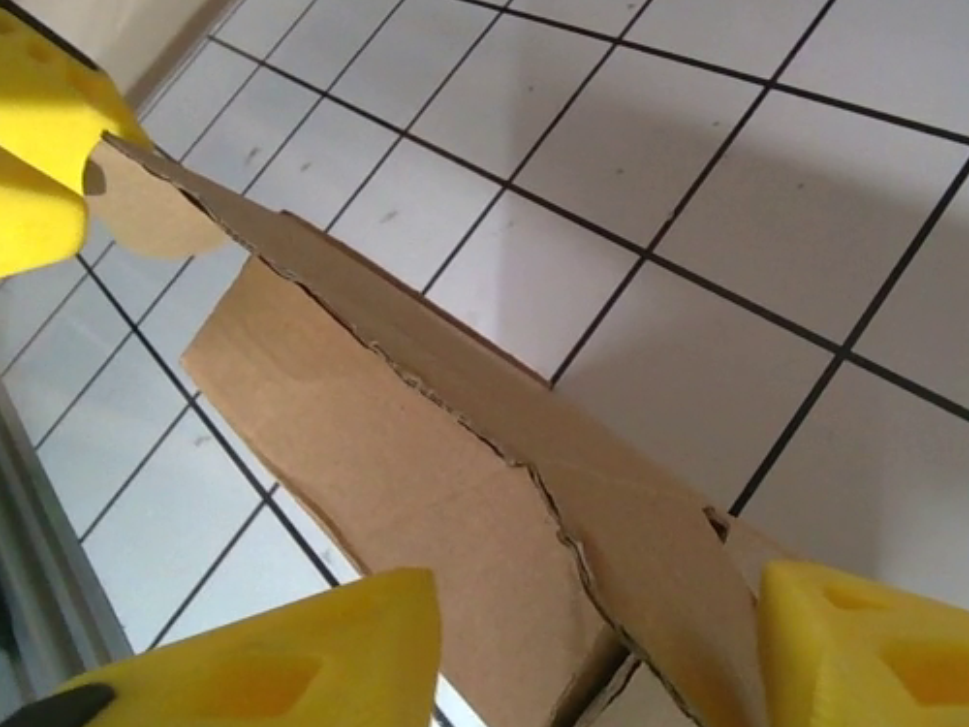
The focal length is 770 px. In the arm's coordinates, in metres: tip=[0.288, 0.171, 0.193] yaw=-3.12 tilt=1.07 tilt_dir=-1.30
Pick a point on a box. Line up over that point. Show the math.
Box: at (406, 431)
Spot straight below the gripper: (623, 617)
Gap right in the picture ≈ -0.051 m
Gap up in the picture ≈ 0.042 m
Picture right, in the arm's axes = (cos(yaw), sin(yaw)) = (cos(-3.12), sin(-3.12)) = (-1.000, -0.022)
Picture up, in the arm's axes = (-sin(yaw), cos(yaw)) = (0.022, -1.000)
Move = gap right × picture right + gap up × picture up = -0.051 × (-1.000, -0.022) + 0.042 × (0.022, -1.000) = (0.052, -0.041) m
New position = tip + move = (0.288, 0.171) + (0.052, -0.041) = (0.340, 0.130) m
Length of the move = √(0.052² + (-0.041)²) = 0.066 m
Lined up to begin with (within 0.02 m)? 0.066 ≥ 0.02, so no
